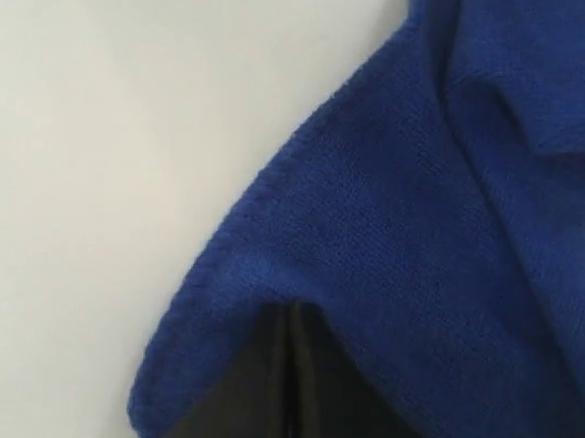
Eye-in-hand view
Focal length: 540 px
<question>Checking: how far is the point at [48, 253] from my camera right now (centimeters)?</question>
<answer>11.8cm</answer>
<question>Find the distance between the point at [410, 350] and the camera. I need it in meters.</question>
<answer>0.128m</answer>
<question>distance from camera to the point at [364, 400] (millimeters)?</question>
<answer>80mm</answer>
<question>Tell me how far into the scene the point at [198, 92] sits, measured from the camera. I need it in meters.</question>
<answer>0.128m</answer>
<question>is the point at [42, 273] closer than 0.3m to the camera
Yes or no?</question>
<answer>Yes</answer>
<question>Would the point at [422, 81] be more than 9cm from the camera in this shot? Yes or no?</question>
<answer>Yes</answer>
